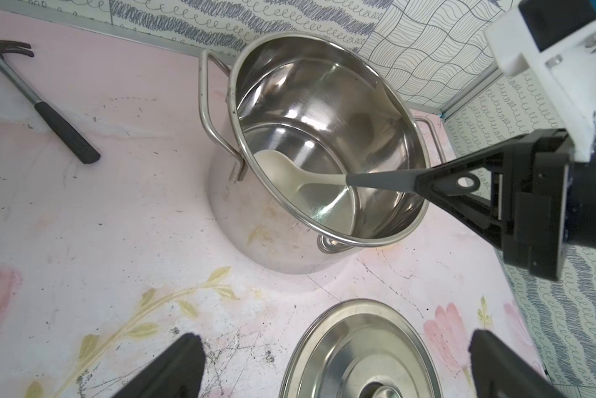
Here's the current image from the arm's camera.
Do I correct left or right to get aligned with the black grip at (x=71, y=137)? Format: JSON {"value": "left"}
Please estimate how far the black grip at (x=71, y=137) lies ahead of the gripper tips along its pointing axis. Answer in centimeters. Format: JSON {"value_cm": 24.4}
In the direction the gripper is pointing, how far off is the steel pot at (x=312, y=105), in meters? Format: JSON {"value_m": 0.407}
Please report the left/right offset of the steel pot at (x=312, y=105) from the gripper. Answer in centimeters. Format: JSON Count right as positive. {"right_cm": -3.9}
